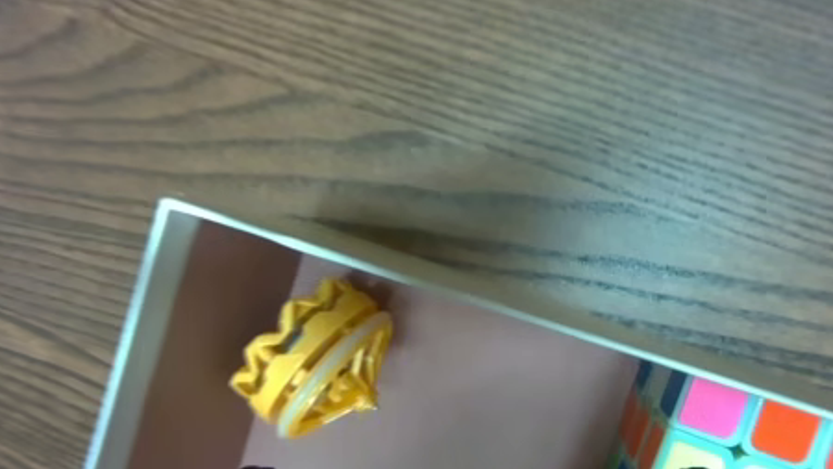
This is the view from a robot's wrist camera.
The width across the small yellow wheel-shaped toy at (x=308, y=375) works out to 4.7 cm.
